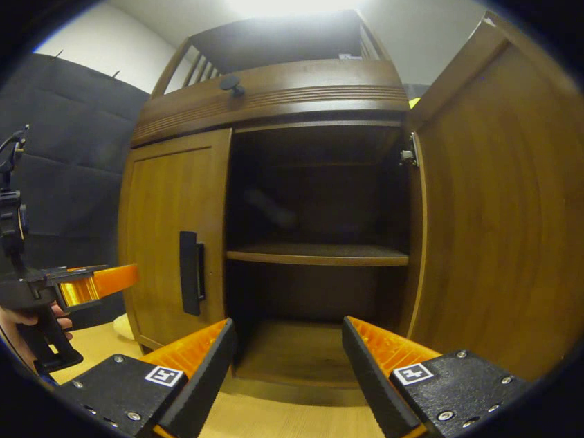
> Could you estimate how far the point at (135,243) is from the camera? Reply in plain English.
Measured from the camera, the point at (135,243) is 30.7 cm away.
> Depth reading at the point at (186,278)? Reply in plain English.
Looking through the camera, the point at (186,278) is about 26.3 cm away.
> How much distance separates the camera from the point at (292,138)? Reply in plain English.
The distance between the lens and the point at (292,138) is 33.6 cm.
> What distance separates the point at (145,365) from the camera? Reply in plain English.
Looking through the camera, the point at (145,365) is about 6.0 cm away.
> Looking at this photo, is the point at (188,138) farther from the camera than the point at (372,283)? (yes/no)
no
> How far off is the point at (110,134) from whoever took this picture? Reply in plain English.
The depth of the point at (110,134) is 74.2 cm.
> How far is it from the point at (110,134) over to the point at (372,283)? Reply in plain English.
The Euclidean distance from the point at (110,134) to the point at (372,283) measures 132.3 cm.
